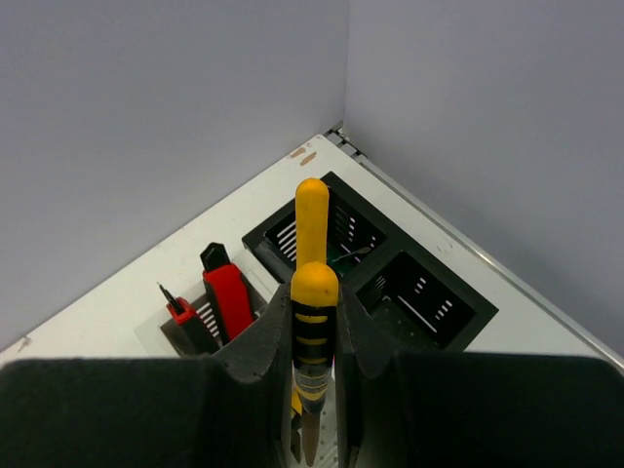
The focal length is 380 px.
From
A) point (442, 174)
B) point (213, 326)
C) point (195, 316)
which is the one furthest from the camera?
point (442, 174)

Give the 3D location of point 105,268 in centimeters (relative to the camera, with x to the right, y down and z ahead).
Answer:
(-24.1, 3.7, 43.5)

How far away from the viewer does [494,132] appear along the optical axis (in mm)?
395

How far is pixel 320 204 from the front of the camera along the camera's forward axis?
123 millimetres

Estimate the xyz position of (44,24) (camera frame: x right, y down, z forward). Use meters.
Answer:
(-0.184, -0.143, 0.257)

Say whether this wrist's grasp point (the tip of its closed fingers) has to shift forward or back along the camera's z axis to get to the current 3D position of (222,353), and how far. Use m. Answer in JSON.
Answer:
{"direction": "back", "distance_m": 0.064}

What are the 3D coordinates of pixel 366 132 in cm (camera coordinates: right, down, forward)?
(7.1, -15.1, 55.3)

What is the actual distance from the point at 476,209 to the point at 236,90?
0.32m

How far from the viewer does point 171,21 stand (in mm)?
312

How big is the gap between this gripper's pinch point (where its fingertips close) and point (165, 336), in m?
0.18

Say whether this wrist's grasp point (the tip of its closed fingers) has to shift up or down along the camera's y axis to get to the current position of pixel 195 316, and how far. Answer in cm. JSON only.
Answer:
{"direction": "down", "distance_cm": 3.2}

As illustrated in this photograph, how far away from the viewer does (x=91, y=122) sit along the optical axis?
31.9 cm

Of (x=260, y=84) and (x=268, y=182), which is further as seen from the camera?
(x=268, y=182)

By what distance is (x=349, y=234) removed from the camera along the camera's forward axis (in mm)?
380

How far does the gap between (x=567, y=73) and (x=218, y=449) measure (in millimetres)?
379

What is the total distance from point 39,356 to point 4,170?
0.704 feet

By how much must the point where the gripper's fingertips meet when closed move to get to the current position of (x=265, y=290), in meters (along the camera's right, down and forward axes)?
(-0.038, 0.019, 0.153)

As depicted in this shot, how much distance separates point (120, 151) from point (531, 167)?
402 millimetres

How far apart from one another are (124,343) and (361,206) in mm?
293

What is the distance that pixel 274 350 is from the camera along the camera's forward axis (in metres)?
0.09

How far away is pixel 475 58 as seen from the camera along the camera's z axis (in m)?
0.36

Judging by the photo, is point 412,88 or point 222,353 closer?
point 222,353

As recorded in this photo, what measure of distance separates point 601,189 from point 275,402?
0.39 meters

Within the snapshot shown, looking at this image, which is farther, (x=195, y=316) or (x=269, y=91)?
(x=269, y=91)

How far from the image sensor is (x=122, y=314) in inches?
16.78

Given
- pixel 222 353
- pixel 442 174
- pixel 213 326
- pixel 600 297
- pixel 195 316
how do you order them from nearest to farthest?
pixel 222 353
pixel 195 316
pixel 213 326
pixel 600 297
pixel 442 174

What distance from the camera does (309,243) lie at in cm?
12.8
